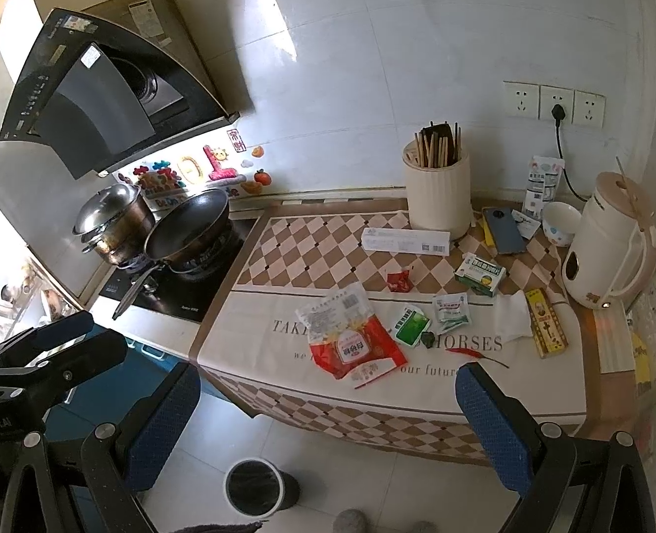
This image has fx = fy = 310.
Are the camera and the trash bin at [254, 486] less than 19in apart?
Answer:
no
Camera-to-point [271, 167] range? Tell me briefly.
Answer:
Point [271, 167] appears at a camera distance of 35.3in.
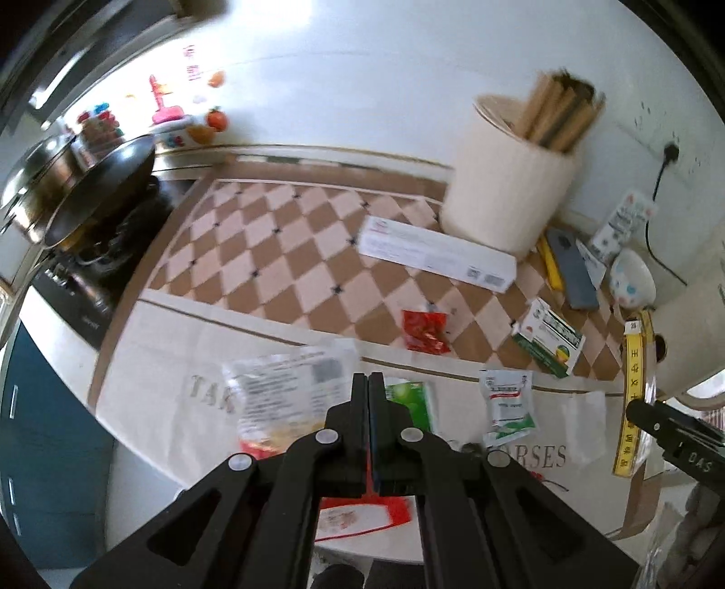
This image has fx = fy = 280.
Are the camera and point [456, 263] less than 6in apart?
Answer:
no
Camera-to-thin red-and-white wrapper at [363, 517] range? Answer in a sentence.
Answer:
The thin red-and-white wrapper at [363, 517] appears at a camera distance of 9.7in.
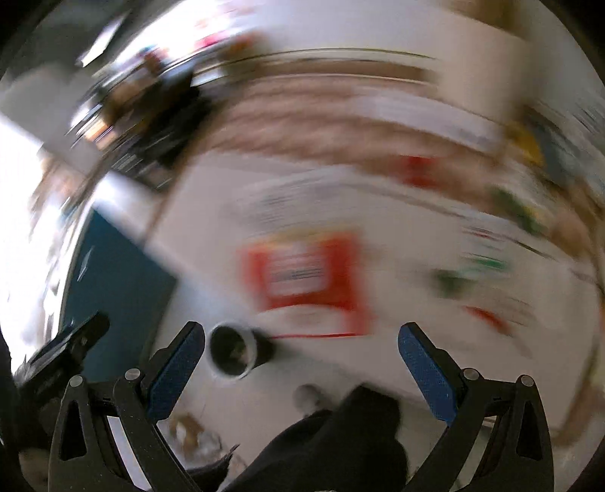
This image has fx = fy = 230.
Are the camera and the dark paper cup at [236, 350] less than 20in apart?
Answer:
no
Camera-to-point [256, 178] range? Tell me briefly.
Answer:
Point [256, 178] appears at a camera distance of 14.6in.
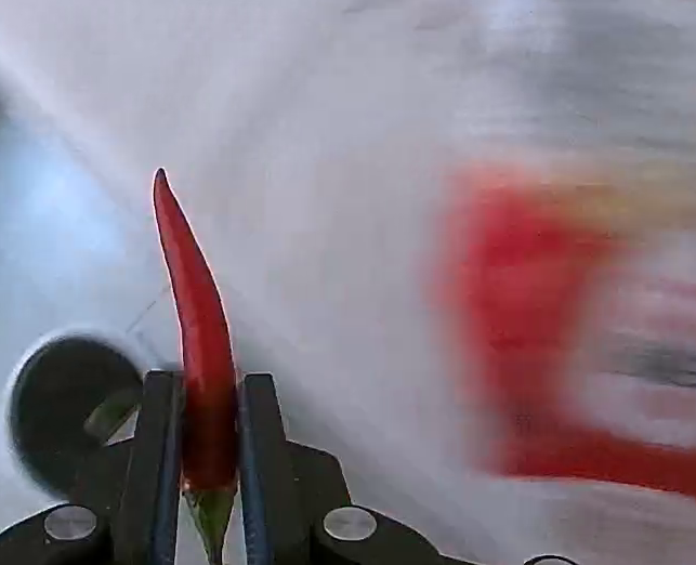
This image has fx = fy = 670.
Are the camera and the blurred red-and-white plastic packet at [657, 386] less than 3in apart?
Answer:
no
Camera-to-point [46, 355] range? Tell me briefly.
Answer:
Point [46, 355] appears at a camera distance of 32.4in.
